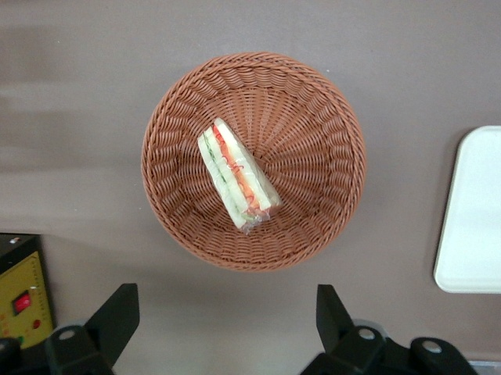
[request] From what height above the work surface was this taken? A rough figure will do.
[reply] 443mm
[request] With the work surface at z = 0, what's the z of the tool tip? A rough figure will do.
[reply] 302mm
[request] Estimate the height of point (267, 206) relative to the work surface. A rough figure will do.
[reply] 127mm
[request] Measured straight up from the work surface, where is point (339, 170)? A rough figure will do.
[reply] 28mm
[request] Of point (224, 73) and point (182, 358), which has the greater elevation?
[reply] Point (224, 73)
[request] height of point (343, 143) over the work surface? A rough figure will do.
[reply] 41mm
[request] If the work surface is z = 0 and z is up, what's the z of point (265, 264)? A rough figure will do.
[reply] 56mm
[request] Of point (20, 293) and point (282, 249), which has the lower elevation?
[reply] Point (282, 249)
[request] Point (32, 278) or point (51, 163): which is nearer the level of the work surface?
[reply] Point (51, 163)
